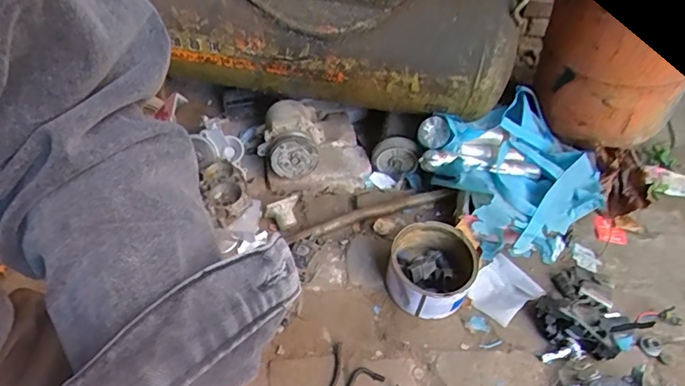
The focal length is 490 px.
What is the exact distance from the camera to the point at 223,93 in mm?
1164

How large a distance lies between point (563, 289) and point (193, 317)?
0.888m

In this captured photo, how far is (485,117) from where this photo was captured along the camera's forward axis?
1.132 m

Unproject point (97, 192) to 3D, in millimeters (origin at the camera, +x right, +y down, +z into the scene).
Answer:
(-127, 0, 253)

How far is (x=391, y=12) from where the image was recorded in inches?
32.86

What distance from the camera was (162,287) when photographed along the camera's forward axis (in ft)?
0.772

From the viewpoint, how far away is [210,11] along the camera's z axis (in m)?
0.876

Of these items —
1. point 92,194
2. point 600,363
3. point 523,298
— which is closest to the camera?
point 92,194

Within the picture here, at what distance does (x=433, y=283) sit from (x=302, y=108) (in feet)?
1.510

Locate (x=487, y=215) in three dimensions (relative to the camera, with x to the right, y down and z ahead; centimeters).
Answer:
(28.7, 4.5, 96.6)

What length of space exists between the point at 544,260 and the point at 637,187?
0.305m

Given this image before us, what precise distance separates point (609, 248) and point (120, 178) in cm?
104.3

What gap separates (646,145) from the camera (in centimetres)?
133.2

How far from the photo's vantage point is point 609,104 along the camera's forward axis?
3.710 ft

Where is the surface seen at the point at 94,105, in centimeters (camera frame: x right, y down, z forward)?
(-13.4, -4.7, 26.3)

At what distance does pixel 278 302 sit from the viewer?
273 mm

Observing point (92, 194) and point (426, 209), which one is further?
point (426, 209)

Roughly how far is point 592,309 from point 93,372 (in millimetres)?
919

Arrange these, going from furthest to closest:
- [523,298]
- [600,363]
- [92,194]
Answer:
1. [523,298]
2. [600,363]
3. [92,194]

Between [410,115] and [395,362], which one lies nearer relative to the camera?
[395,362]

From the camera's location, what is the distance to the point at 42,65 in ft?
0.790

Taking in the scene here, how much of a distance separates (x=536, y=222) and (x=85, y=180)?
926mm

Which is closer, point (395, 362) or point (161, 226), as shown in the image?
point (161, 226)
